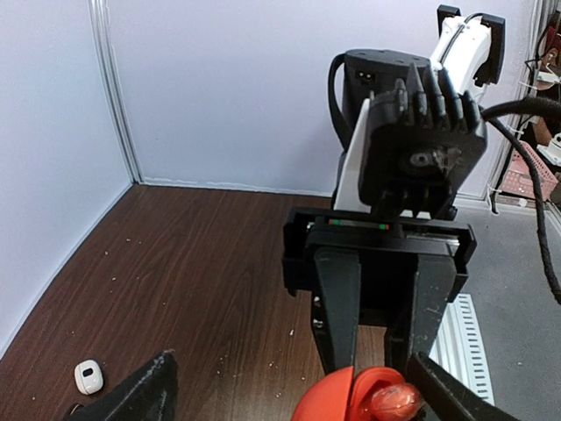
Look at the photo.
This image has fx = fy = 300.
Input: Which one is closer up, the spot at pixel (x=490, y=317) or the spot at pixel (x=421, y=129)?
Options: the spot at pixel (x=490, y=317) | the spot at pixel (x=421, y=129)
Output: the spot at pixel (x=421, y=129)
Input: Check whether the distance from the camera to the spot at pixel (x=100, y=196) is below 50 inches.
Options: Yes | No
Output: Yes
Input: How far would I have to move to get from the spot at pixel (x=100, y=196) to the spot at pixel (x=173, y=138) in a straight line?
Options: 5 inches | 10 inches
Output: 10 inches
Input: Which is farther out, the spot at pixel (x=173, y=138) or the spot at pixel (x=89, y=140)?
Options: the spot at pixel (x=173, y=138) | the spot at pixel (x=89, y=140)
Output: the spot at pixel (x=173, y=138)
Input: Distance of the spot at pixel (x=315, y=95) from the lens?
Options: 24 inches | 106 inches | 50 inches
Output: 24 inches
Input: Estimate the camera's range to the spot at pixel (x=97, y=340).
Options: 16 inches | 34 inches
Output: 16 inches
